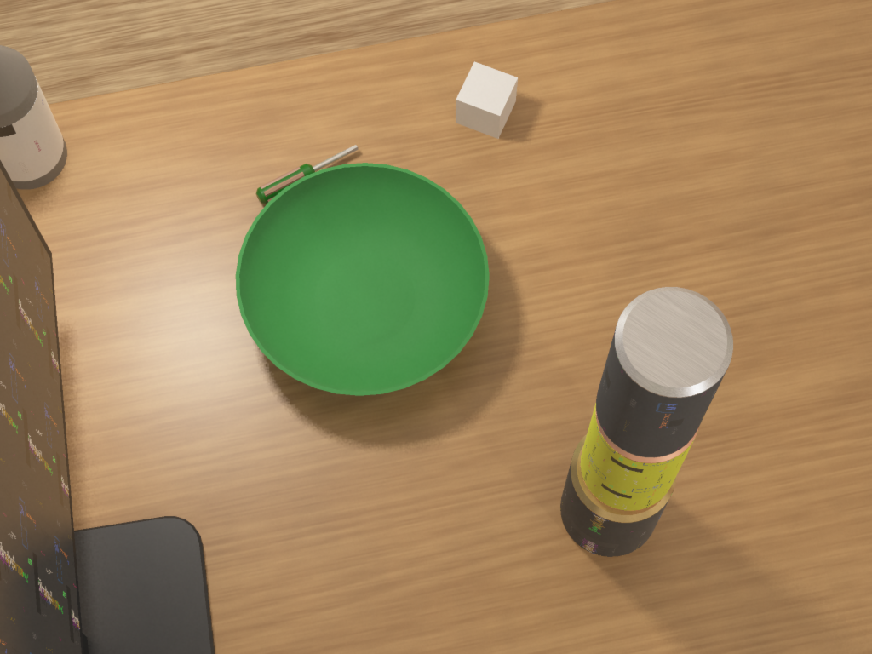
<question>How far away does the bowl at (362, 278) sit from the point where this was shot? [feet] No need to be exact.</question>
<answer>4 ft</answer>
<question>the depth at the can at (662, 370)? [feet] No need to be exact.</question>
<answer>3 ft</answer>
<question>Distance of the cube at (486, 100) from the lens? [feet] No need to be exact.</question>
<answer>4 ft</answer>
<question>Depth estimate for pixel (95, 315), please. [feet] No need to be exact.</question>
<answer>4 ft</answer>
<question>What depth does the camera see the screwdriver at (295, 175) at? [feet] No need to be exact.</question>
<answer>4 ft</answer>
